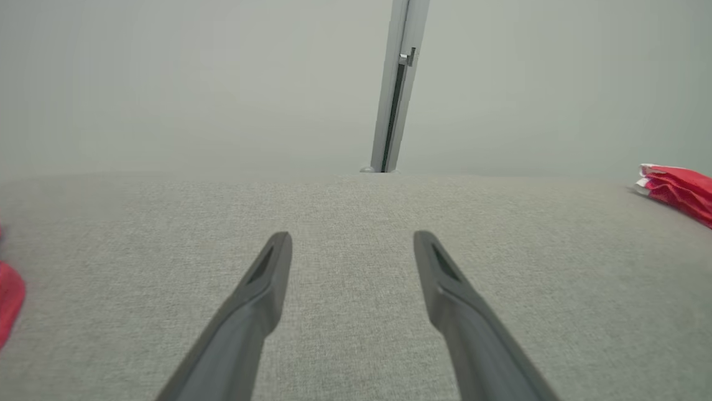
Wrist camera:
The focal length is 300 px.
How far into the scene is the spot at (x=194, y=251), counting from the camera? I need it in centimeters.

22.9 centimeters.

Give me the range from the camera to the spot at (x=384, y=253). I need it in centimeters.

24.6 centimeters.

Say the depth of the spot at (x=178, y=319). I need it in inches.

6.9 inches.

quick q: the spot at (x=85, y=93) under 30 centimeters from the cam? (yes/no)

No.

